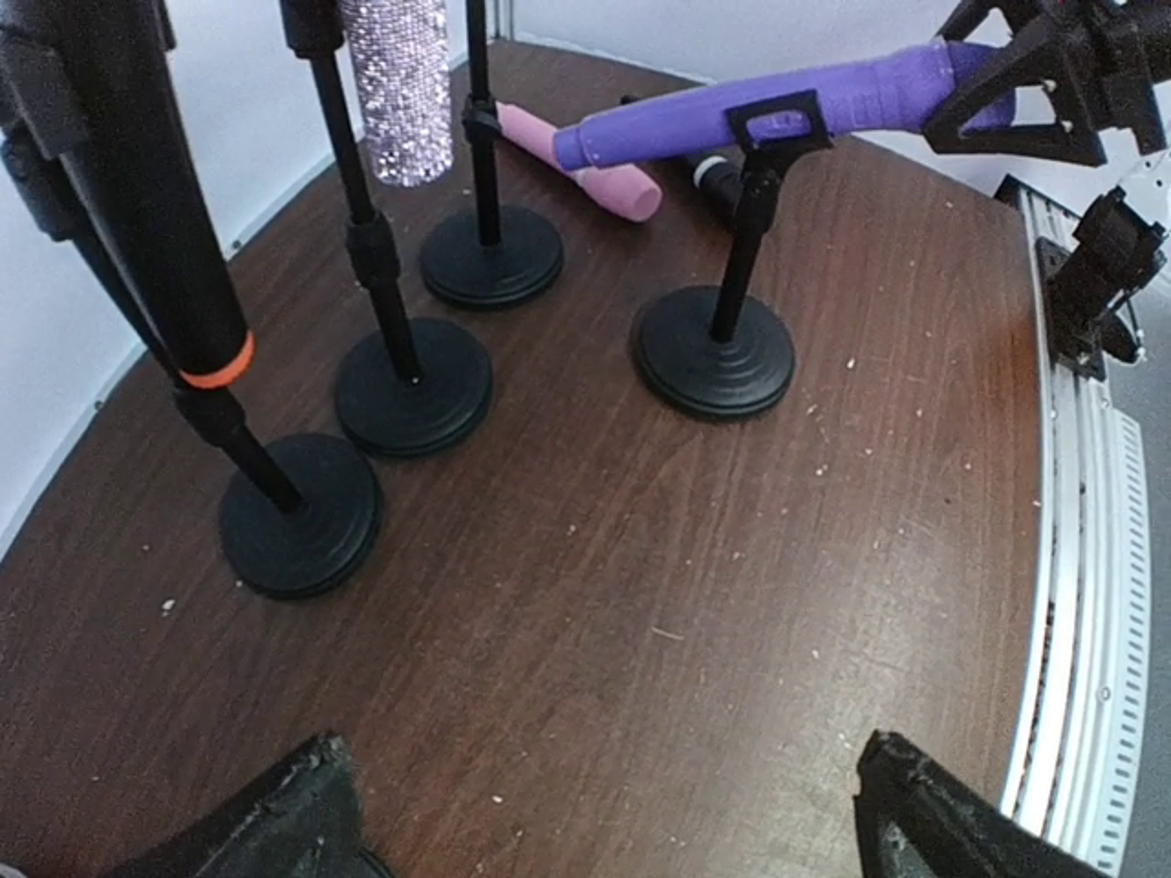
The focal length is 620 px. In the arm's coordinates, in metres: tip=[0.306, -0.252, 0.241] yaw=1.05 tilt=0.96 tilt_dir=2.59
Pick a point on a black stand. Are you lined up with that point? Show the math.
Black stand: pixel (494, 256)
Where the gripper would land, going straight down: (587, 784)
Offset right in the picture ≈ -0.078 m
Offset up in the picture ≈ 0.354 m
Picture right, in the arm's axes = (cos(yaw), sin(yaw)) = (cos(1.05), sin(1.05)) = (0.498, 0.867)
Picture up, in the arm's axes = (-sin(yaw), cos(yaw)) = (-0.867, 0.498)
Move = offset right × picture right + offset up × picture up = -0.078 × (0.498, 0.867) + 0.354 × (-0.867, 0.498) = (-0.346, 0.109) m
Target = tip + move = (0.306, -0.252) + (-0.346, 0.109) = (-0.040, -0.143) m
Length of the move = √((-0.346)² + 0.109²) = 0.363 m
Lined up (within 0.02 m)? 0.363 ≥ 0.02, so no
